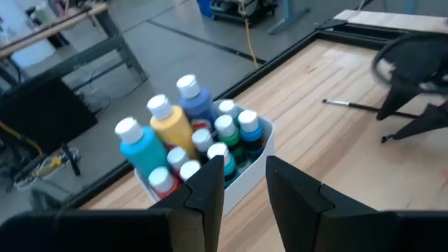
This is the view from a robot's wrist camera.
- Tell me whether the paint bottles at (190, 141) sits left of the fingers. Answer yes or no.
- yes
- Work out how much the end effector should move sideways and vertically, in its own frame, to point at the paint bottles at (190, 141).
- 6.4cm left / 7.7cm down
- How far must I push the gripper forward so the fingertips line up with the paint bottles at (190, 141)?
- 21.1cm
